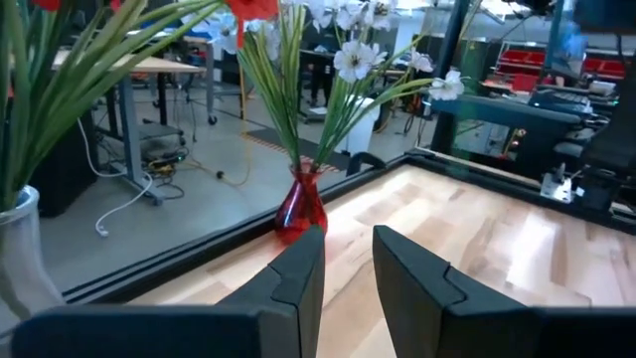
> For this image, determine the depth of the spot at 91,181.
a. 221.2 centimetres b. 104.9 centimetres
a. 221.2 centimetres
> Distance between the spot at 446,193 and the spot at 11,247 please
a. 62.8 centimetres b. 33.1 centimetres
a. 62.8 centimetres
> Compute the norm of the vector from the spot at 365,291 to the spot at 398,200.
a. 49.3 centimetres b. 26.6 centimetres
b. 26.6 centimetres
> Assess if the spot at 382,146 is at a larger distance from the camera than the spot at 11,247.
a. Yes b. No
a. Yes
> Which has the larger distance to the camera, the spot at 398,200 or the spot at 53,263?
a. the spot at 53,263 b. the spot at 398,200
a. the spot at 53,263
